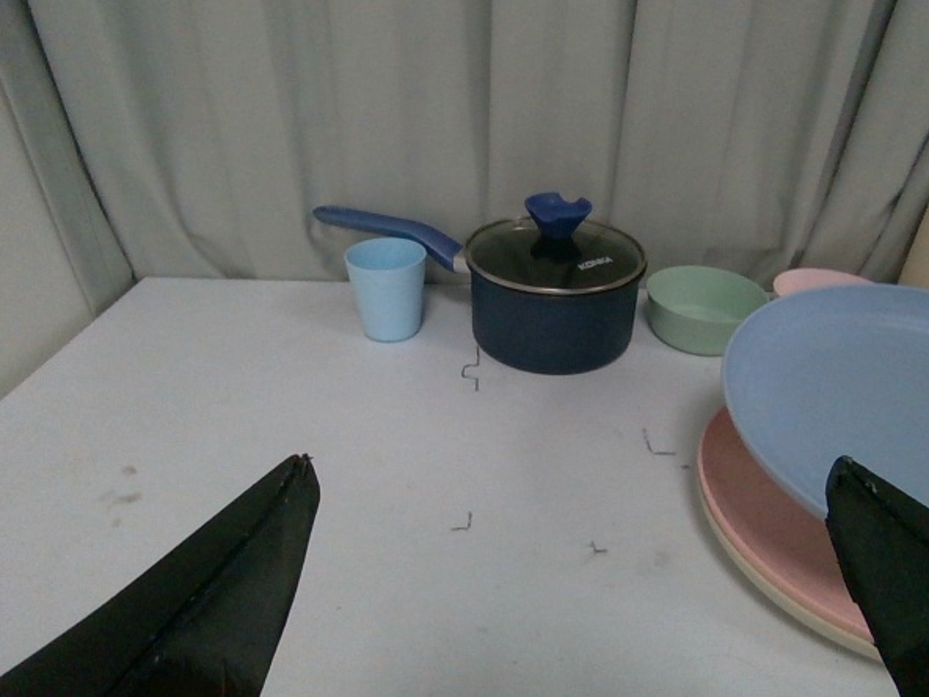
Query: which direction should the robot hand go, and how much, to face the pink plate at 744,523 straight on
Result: Right by 14.8cm, down by 24.1cm.
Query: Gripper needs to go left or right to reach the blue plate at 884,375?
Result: Right.
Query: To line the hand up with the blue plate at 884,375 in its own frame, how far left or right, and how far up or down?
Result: Right by 24.1cm, down by 16.0cm.
